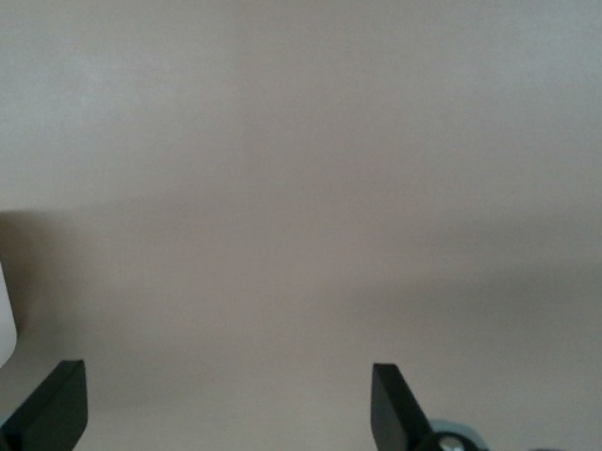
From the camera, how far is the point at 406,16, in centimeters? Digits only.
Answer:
52.7
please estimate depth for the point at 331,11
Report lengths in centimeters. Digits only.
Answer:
52.3
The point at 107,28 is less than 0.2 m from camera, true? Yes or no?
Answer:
no
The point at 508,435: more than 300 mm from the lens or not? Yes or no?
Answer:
yes
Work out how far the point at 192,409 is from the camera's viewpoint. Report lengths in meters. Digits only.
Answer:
0.608
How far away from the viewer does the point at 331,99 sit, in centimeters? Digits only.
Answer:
54.1
